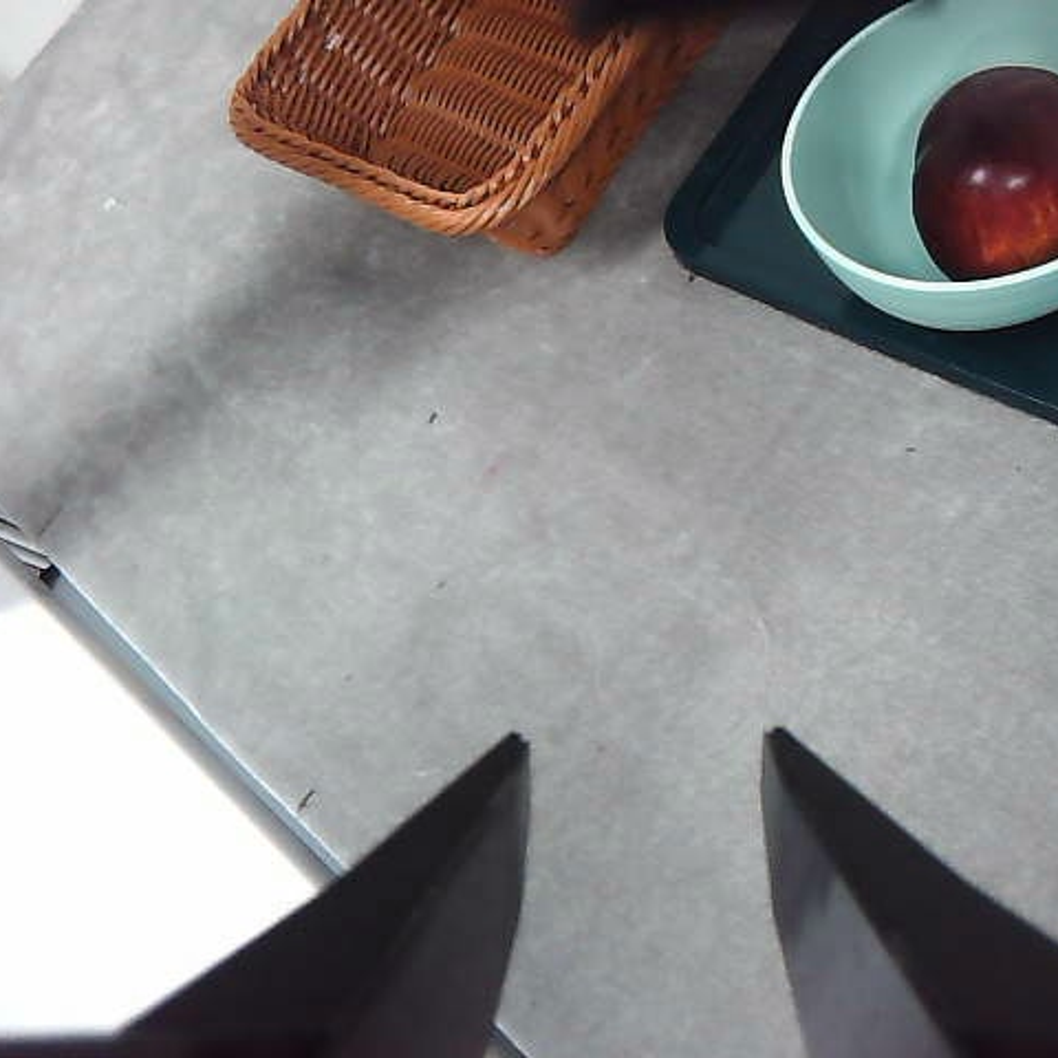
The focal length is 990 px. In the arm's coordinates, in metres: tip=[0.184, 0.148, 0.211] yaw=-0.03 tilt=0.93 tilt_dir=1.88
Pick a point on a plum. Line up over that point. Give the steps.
Plum: at (1017, 166)
Going straight down, the gripper lands at: (912, 930)
Gap right in the image ~ 0.064 m
Gap up in the image ~ 0.197 m
Image right, in the arm's axes = (cos(yaw), sin(yaw)) = (cos(-0.03), sin(-0.03)) = (1.000, -0.030)
Image up, in the arm's axes = (-sin(yaw), cos(yaw)) = (0.030, 1.000)
Move = gap right * image right + gap up * image up = 0.064 * (1.000, -0.030) + 0.197 * (0.030, 1.000) = (0.070, 0.195) m
New position = tip + move = (0.184, 0.148) + (0.070, 0.195) = (0.254, 0.343) m
Length of the move = sqrt(0.070**2 + 0.195**2) = 0.207 m
Lined up before moving (within 0.02 m)? 0.207 >= 0.02, so no
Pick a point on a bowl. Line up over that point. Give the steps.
Bowl: at (865, 212)
Going straight down, the gripper lands at: (912, 930)
Gap right in the image ~ 0.017 m (measured in the arm's xy plane; from this camera angle, the point appears left of the landing spot)
Gap up in the image ~ 0.224 m
Image right, in the arm's axes = (cos(yaw), sin(yaw)) = (cos(-0.03), sin(-0.03)) = (1.000, -0.030)
Image up, in the arm's axes = (-sin(yaw), cos(yaw)) = (0.030, 1.000)
Move = gap right * image right + gap up * image up = 0.017 * (1.000, -0.030) + 0.224 * (0.030, 1.000) = (0.024, 0.223) m
New position = tip + move = (0.184, 0.148) + (0.024, 0.223) = (0.208, 0.371) m
Length of the move = sqrt(0.024**2 + 0.223**2) = 0.224 m
Lined up before moving (within 0.02 m)? 0.224 >= 0.02, so no
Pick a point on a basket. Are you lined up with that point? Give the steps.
Basket: at (459, 98)
Going straight down, the gripper lands at: (912, 930)
Gap right in the image ~ -0.163 m
Gap up in the image ~ 0.370 m
Image right, in the arm's axes = (cos(yaw), sin(yaw)) = (cos(-0.03), sin(-0.03)) = (1.000, -0.030)
Image up, in the arm's axes = (-sin(yaw), cos(yaw)) = (0.030, 1.000)
Move = gap right * image right + gap up * image up = -0.163 * (1.000, -0.030) + 0.370 * (0.030, 1.000) = (-0.152, 0.375) m
New position = tip + move = (0.184, 0.148) + (-0.152, 0.375) = (0.032, 0.523) m
Length of the move = sqrt((-0.152)**2 + 0.375**2) = 0.405 m
Lined up (within 0.02 m)? 0.405 >= 0.02, so no
